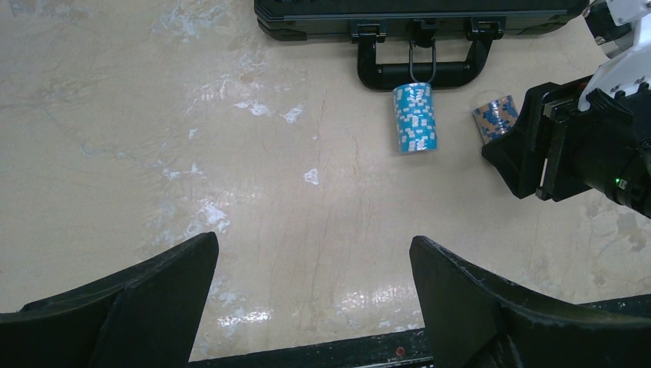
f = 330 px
[INFO] lens-to-spot at pixel <121, 172> distance: 34.2cm
[INFO] the spot at pixel <343, 31> distance to camera: 34.1cm
[INFO] the spot at pixel <88, 115> distance from viewpoint: 34.0cm
[INFO] the spot at pixel <136, 307> range from camera: 8.4cm
[INFO] the spot at pixel <294, 312> camera distance: 35.4cm
[INFO] the spot at pixel <21, 34> distance from viewpoint: 33.7cm
[INFO] line length the spot at pixel <121, 172> to the spot at pixel <237, 321>: 19.7cm
[INFO] the spot at pixel <237, 321> camera depth: 34.9cm
